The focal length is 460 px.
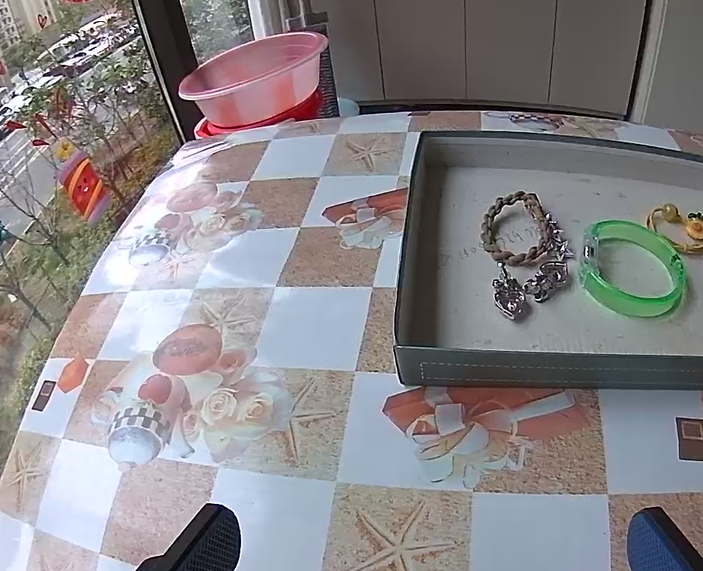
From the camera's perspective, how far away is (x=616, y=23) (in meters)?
1.152

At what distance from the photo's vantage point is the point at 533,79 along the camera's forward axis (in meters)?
1.406

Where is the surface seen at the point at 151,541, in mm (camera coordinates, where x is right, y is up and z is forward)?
(-112, -126, 202)

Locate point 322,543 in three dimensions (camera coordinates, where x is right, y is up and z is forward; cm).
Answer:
(-1.7, -11.6, 18.9)

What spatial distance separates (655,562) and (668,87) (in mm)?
1577

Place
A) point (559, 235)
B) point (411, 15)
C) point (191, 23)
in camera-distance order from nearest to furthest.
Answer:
point (559, 235) < point (191, 23) < point (411, 15)

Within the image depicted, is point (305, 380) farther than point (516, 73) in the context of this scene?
No

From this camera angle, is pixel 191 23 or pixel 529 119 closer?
pixel 529 119

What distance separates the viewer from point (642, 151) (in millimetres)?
314

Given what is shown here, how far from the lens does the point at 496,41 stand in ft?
4.411

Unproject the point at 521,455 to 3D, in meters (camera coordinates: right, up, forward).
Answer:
(0.081, -0.080, 0.201)

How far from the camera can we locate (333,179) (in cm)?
38.4

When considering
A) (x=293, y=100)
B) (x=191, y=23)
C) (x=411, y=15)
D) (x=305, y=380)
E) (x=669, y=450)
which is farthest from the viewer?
(x=411, y=15)

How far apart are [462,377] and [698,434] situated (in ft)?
0.440

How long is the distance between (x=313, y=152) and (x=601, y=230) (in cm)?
25.7

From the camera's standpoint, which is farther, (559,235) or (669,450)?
(559,235)

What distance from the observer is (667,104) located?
3.869ft

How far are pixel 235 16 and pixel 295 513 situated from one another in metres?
1.652

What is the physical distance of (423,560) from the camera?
175mm

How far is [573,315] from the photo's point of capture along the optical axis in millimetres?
247

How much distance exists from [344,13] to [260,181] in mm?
1287

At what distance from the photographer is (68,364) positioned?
0.305m

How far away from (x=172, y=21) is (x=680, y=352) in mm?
1311
